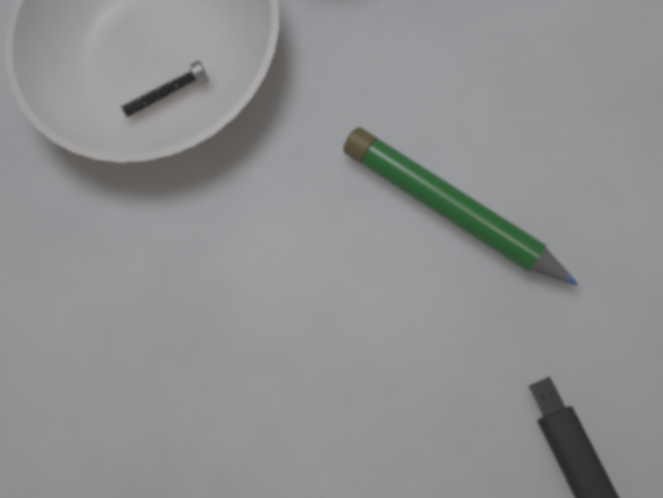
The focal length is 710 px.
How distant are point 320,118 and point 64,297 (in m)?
0.13

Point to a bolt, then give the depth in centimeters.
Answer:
(166, 89), 29.4 centimeters

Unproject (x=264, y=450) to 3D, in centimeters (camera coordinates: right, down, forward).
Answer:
(-2.5, 7.5, 26.6)

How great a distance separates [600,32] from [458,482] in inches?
7.38

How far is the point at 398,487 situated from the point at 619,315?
103 mm

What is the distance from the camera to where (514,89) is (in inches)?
11.44

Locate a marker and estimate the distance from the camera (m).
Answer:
(454, 205), 0.269 m

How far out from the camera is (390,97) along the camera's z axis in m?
0.29

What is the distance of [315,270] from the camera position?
281 mm

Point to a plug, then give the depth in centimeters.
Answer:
(578, 460), 24.5 centimeters

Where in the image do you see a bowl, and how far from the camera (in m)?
(141, 36), 0.309 m

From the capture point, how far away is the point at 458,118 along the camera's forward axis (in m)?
0.29

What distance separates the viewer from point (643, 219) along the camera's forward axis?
273 millimetres

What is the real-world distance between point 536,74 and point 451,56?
0.115ft

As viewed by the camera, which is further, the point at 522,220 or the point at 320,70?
the point at 320,70

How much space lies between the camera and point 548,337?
26.6 cm

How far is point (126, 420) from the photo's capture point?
10.80 inches

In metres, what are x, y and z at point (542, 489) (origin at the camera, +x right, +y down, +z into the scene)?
(0.075, 0.085, 0.254)

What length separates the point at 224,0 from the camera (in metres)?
0.31
